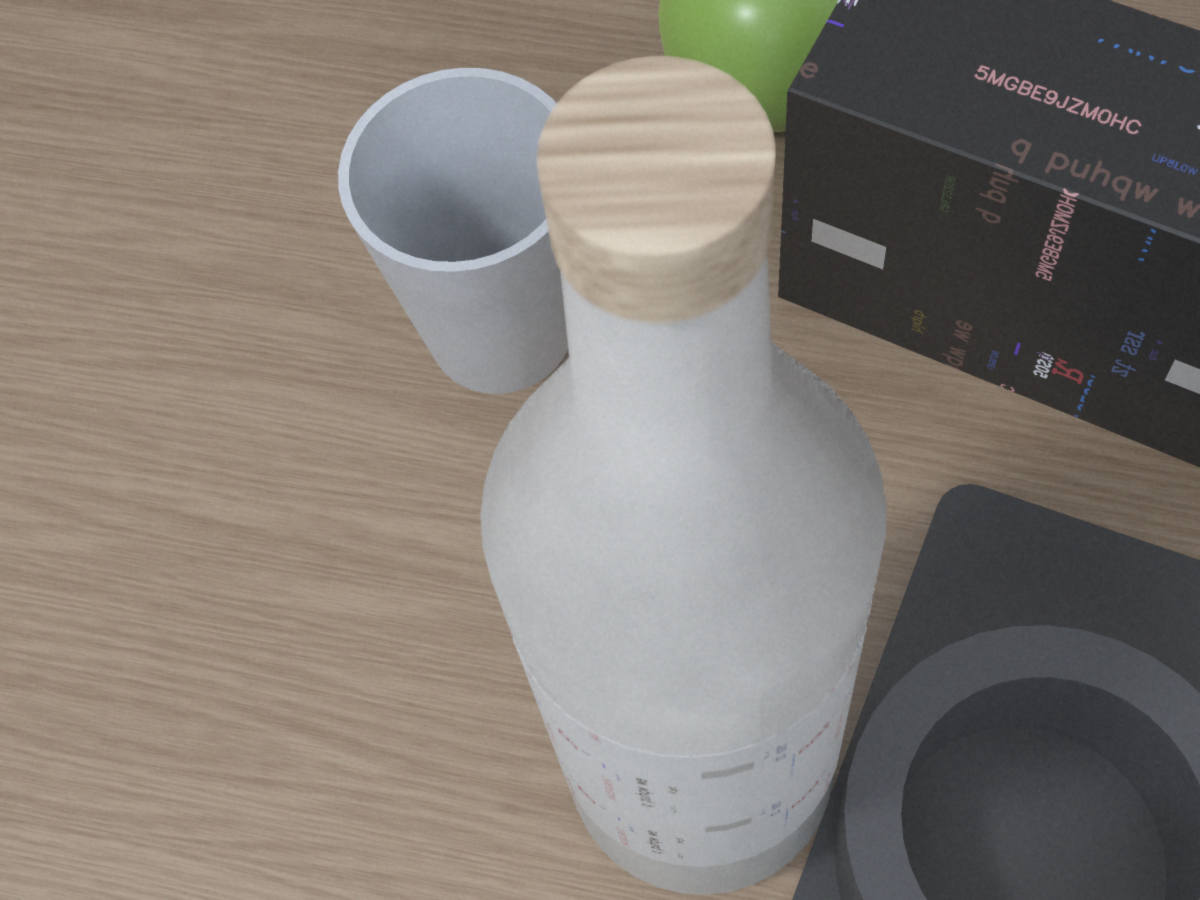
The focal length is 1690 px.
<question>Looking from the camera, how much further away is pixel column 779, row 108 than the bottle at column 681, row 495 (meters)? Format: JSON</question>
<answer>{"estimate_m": 0.27}</answer>
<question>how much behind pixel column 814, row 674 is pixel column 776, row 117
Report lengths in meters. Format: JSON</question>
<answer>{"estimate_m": 0.23}</answer>
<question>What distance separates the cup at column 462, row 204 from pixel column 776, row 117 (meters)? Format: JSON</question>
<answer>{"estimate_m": 0.10}</answer>
